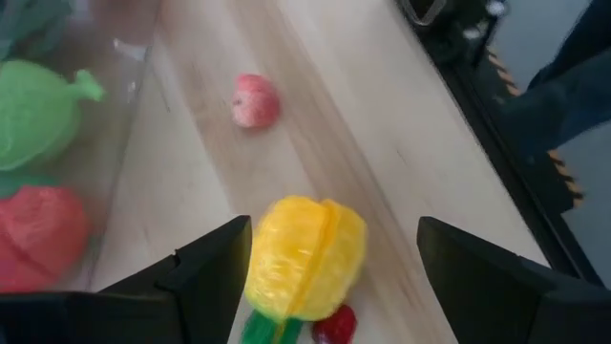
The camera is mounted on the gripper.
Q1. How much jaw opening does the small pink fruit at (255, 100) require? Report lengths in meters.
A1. 0.024 m

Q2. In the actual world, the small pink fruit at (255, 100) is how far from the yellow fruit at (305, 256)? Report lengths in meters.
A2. 0.082 m

